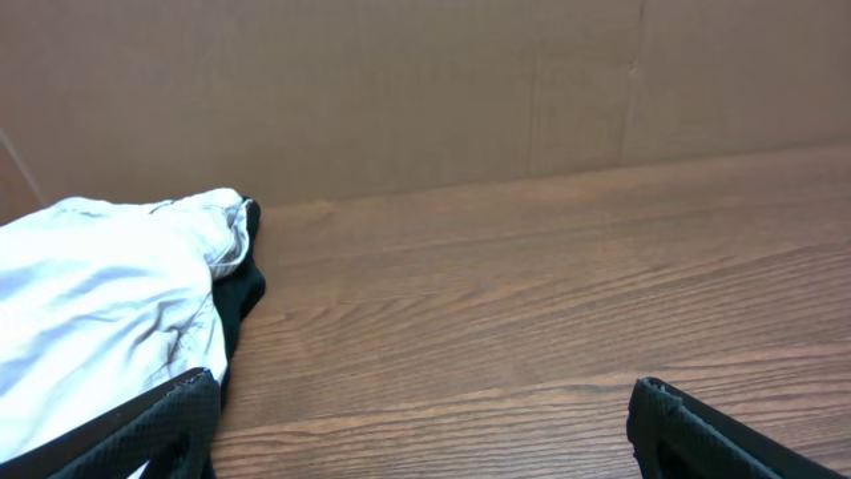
[INFO] sideways offset of the cloth at pixel (x=111, y=266) from fingertips: 9.2 inches left.
[INFO] tool tip to the cloth at pixel (x=111, y=266) along axis: 8.0 inches.
